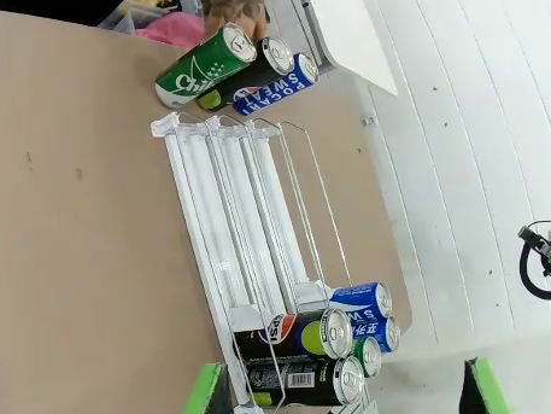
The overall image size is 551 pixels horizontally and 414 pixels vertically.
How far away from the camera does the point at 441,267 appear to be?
1.909 m

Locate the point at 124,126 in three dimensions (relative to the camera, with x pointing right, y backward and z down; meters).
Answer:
(-0.172, -0.477, -0.094)

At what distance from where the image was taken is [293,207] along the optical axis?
0.719 metres

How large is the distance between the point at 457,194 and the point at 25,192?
6.007 feet

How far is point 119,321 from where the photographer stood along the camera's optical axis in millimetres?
407

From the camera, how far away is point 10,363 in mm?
304

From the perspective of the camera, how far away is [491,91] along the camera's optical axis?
175.1 cm

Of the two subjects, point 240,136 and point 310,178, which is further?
point 310,178

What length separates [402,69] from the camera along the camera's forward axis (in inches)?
77.24

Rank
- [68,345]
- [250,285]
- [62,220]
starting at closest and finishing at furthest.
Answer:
[68,345] < [62,220] < [250,285]

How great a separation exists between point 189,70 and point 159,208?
0.164 meters

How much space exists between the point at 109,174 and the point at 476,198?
1.740 metres

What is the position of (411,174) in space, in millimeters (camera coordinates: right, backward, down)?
(634, -1976, -157)

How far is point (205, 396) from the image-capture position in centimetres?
11.7

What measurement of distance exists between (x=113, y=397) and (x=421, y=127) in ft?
6.082

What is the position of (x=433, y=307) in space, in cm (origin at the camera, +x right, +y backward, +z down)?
(74.5, -193.5, 46.5)

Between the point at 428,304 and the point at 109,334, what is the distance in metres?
1.822

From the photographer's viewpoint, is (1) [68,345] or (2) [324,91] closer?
(1) [68,345]

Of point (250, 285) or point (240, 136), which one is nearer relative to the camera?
point (250, 285)

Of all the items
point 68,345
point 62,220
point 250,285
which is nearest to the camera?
point 68,345

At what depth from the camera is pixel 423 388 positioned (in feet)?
6.412

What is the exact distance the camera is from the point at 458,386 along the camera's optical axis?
1853 millimetres

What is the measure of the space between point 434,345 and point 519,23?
156.5 cm
